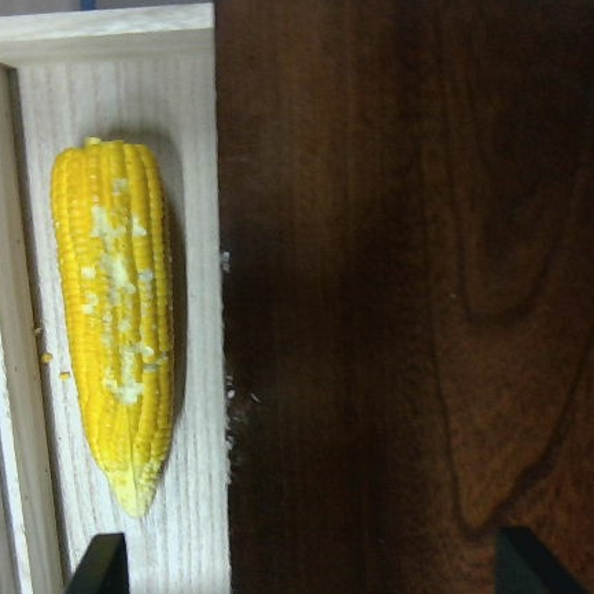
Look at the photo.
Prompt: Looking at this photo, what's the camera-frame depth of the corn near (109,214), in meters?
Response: Roughly 0.27 m.

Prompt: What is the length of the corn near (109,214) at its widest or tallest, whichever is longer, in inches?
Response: Roughly 7 in.

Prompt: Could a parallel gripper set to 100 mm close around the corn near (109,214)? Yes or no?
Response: Yes.

